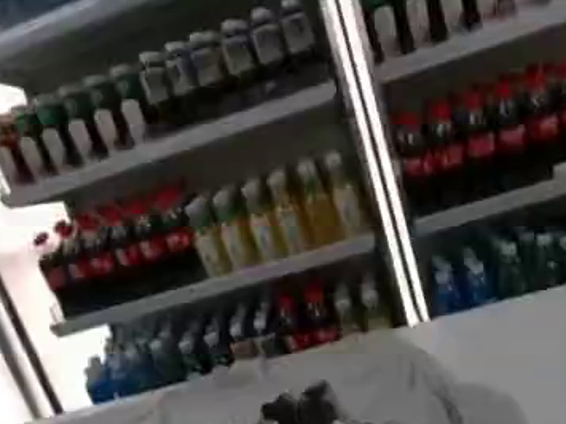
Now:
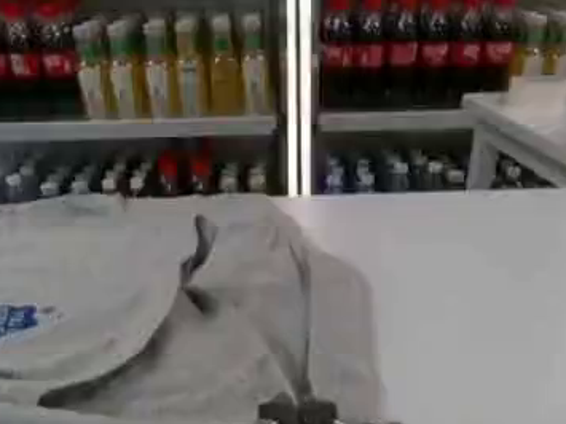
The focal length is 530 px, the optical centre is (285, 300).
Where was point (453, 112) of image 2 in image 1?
[548, 183]
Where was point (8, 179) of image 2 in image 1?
[151, 345]
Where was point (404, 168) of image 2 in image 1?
[512, 248]
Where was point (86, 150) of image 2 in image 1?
[211, 303]
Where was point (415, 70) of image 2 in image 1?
[497, 157]
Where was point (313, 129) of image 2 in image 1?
[411, 235]
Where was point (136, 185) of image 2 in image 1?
[259, 326]
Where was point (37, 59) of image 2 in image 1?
[161, 241]
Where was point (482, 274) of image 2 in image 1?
out of view
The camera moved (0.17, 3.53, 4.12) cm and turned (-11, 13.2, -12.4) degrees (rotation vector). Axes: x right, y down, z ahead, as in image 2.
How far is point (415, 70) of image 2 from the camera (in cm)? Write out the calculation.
Match in image 1: (497, 157)
Lens distortion: small
With the camera's turn undone = (497, 157) rotated by (11, -13.2, 12.4) degrees = (410, 93)
Shift in y = 93 − 70 = 23 px
Pixels from centre = 93 − 300 = -207 px
Depth = (focal length × move down − pixels from centre × move ahead) ÷ shift = (530 × 3.53 − (-207) × 4.12) ÷ 23 = (1870.9 − (-852.84)) ÷ 23 = 2723.74 ÷ 23 = 118.4 cm
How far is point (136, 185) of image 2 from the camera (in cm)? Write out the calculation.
Match in image 1: (259, 326)
Lens distortion: small
With the camera's turn undone = (259, 326) rotated by (11, -13.2, 12.4) degrees = (139, 203)
Shift in y = 203 − 185 = 18 px
Pixels from centre = 203 − 300 = -97 px
Depth = (focal length × move down − pixels from centre × move ahead) ÷ shift = (530 × 3.53 − (-97) × 4.12) ÷ 18 = (1870.9 − (-399.64)) ÷ 18 = 2270.54 ÷ 18 = 126.1 cm
